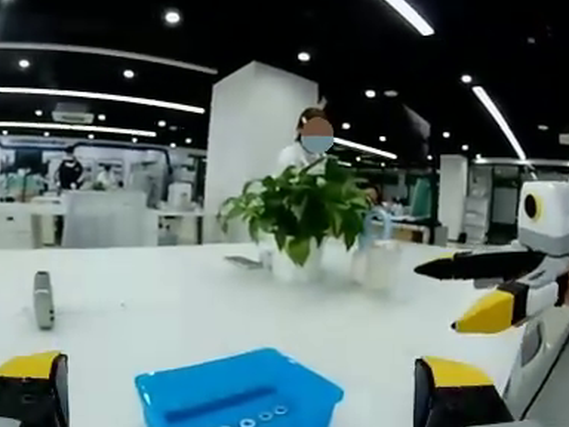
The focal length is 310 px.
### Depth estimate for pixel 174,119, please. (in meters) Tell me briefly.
The z-distance from the camera to pixel 174,119 is 4.711 meters.

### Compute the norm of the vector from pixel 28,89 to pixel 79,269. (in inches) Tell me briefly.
The distance of pixel 28,89 from pixel 79,269 is about 168.6 inches.

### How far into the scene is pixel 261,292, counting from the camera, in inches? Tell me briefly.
The depth of pixel 261,292 is 28.3 inches.

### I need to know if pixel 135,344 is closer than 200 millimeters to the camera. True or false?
false

